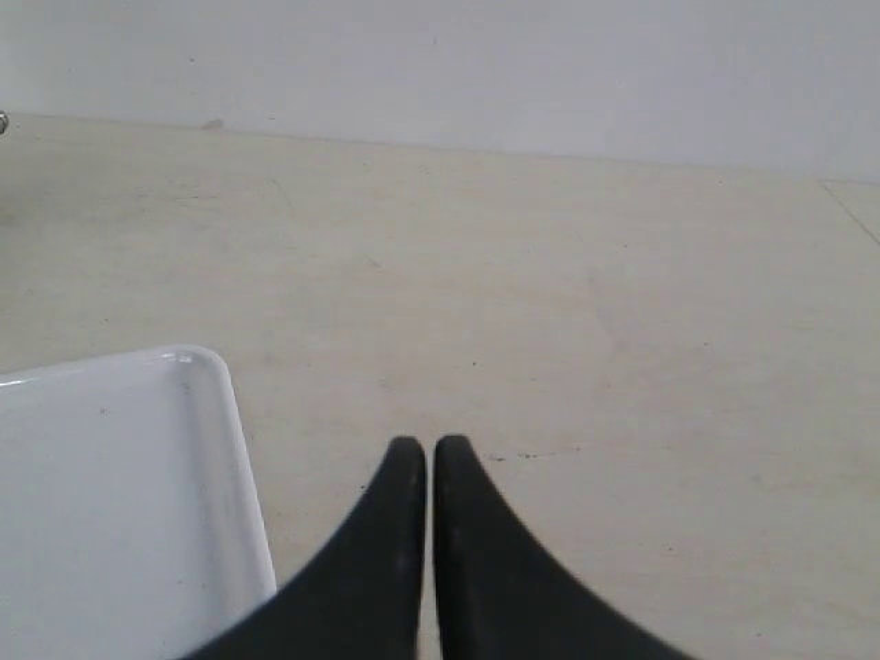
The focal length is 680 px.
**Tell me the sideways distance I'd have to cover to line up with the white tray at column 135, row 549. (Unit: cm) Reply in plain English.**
In the left-right direction, the white tray is displaced from the claw by 12.8 cm to the left.

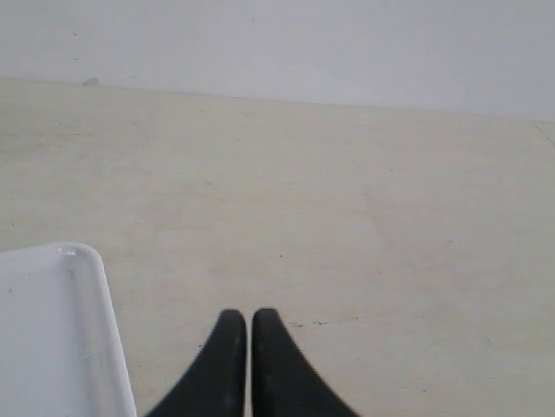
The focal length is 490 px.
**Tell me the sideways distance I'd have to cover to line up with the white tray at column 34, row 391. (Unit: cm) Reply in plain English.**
In the left-right direction, the white tray is displaced from the claw by 12.8 cm to the left.

